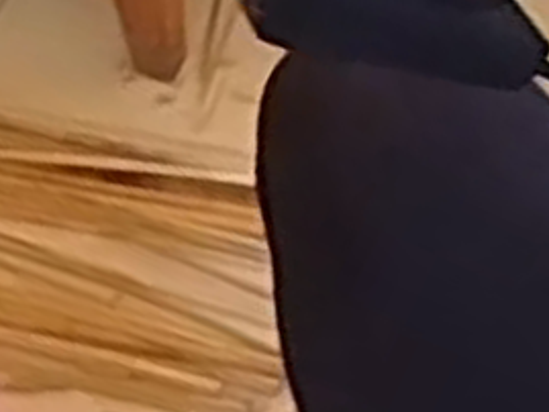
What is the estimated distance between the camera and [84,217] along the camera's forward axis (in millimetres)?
1055

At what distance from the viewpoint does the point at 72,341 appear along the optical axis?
1.003 meters

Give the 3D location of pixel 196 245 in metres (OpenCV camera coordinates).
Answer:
(-0.050, 0.026, 1.041)

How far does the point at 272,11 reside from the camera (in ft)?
1.165

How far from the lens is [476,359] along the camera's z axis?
0.549 metres

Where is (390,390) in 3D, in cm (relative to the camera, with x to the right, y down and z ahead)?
(4.3, 6.8, 58.3)

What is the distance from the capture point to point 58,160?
1082 mm

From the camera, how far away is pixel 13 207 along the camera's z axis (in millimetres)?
1062

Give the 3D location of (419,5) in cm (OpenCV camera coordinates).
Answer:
(3.3, -4.6, 35.4)

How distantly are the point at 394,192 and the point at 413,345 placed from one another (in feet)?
0.189

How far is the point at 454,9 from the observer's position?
35.5 centimetres

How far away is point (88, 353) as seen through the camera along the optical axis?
99.9 centimetres
